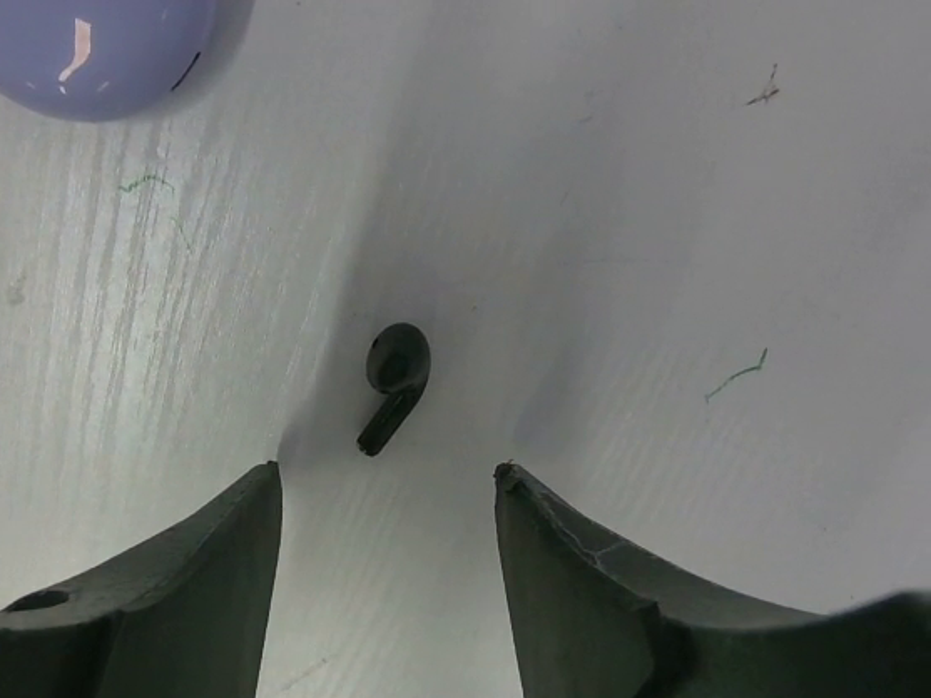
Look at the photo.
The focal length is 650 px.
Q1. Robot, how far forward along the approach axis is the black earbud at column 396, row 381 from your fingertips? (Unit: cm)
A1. 0.9 centimetres.

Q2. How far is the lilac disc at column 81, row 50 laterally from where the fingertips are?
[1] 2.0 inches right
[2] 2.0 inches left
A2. 2

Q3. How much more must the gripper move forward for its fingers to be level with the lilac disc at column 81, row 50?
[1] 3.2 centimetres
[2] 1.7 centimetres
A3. 1

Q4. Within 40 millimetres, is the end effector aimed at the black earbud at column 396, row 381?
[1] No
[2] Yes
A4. 2

